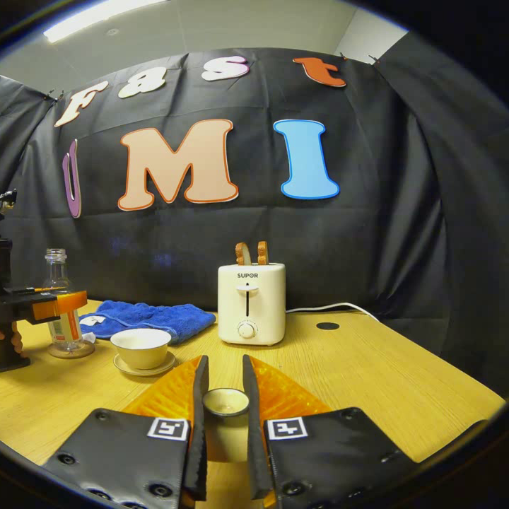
Query: Edge to edge, how wide is the white toaster at (251,283)? Roughly is fine. Reply in plain English.
Result: It measures about 13 centimetres.
Query: Report the point-to-point distance between the white toaster at (251,283) and the bottle at (66,333). Roughly is fine. Reply in plain English.
Result: Estimated: 36 centimetres.
